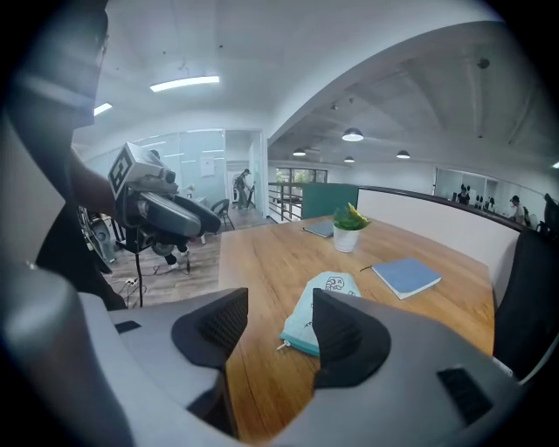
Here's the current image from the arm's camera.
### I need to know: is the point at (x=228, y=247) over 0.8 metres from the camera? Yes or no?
no

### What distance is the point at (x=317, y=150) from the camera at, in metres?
4.707 metres or so.

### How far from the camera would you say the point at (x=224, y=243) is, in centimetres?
59.0 centimetres or so.

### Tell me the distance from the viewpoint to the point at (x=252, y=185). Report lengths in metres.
4.041 metres, roughly.

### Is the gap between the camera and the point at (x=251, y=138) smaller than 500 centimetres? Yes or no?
yes

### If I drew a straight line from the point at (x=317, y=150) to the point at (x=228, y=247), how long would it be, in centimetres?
Close to 540.5 centimetres.

